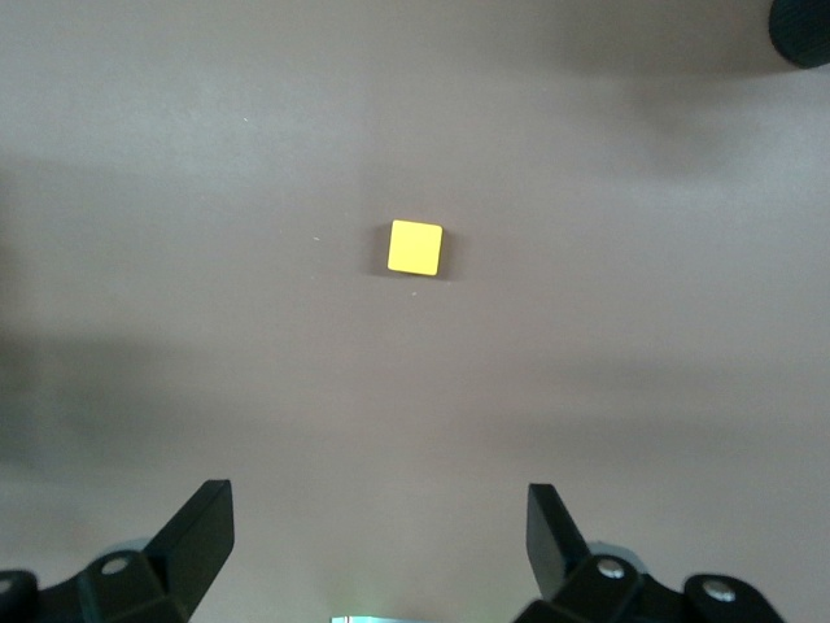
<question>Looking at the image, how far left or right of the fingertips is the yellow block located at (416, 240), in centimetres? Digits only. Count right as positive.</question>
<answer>1.3</answer>
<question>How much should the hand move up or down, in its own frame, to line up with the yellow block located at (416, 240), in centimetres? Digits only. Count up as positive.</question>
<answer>9.2</answer>
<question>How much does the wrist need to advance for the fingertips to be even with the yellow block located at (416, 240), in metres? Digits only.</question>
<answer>0.352</answer>
